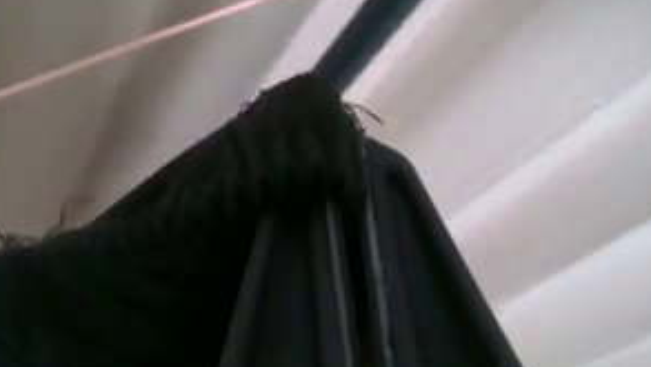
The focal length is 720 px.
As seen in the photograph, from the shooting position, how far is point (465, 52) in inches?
21.25

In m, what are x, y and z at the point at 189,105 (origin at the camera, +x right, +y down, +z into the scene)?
(-0.124, -0.070, 0.646)

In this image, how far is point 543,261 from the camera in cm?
71.9

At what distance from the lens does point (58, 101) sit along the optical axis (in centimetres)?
67.9

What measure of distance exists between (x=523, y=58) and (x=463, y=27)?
5.1cm

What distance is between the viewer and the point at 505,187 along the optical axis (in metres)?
0.646

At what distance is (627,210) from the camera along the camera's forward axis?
64.3 cm

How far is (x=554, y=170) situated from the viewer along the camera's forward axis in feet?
2.025

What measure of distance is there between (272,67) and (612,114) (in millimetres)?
267

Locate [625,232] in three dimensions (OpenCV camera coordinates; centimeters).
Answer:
(27.3, 4.5, 66.8)

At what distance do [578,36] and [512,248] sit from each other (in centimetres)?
26.0

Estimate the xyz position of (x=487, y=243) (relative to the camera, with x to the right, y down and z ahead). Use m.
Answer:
(0.157, 0.059, 0.709)

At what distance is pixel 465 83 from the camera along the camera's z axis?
1.845ft

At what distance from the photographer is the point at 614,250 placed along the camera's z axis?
687 millimetres

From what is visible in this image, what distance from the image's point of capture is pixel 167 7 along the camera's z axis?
1.843 feet
